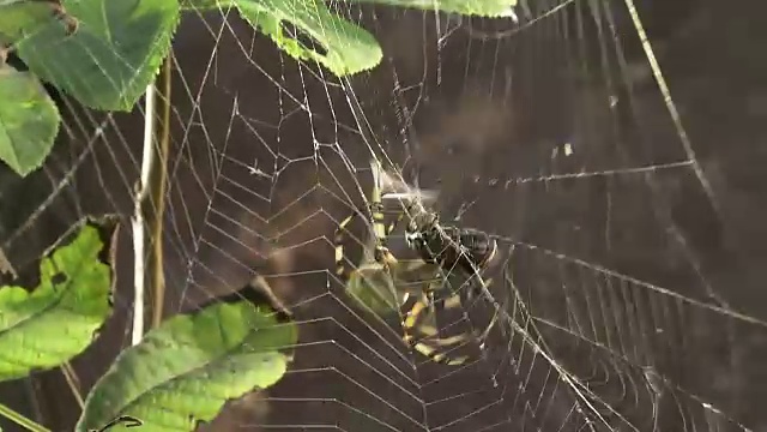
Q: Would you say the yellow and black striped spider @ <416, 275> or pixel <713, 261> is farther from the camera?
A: The yellow and black striped spider @ <416, 275>.
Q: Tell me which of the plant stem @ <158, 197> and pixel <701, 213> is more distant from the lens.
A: The plant stem @ <158, 197>.
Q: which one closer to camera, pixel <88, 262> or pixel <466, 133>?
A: Pixel <466, 133>.
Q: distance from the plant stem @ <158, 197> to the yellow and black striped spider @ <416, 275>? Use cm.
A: 5.5 centimetres.
